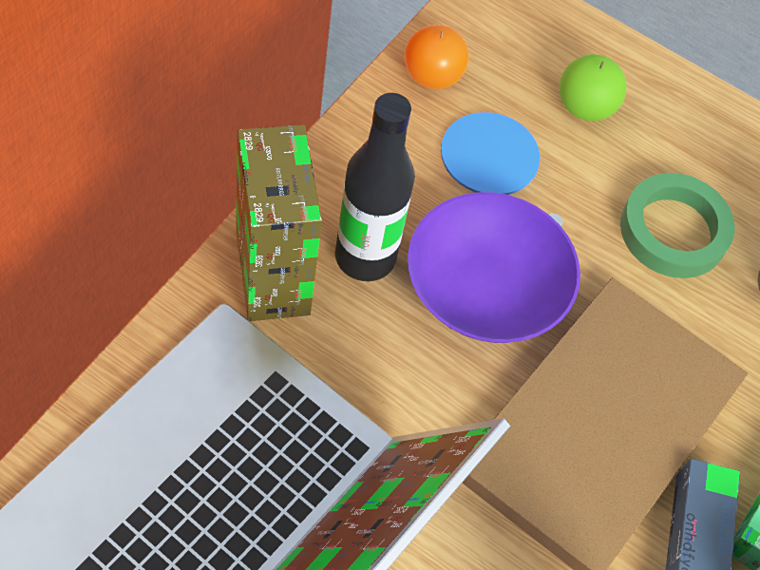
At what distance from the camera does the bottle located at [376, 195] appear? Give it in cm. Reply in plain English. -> Roughly 109 centimeters.
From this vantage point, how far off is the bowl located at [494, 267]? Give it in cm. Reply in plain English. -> The camera is 123 centimeters from the bowl located at [494, 267].
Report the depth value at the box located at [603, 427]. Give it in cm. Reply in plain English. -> That's 113 centimeters.
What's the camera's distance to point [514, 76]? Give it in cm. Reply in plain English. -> Depth: 136 centimeters.
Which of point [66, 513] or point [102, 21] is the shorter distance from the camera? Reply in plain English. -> Closer: point [66, 513]
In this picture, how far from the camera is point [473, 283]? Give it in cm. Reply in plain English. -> Roughly 122 centimeters from the viewpoint.
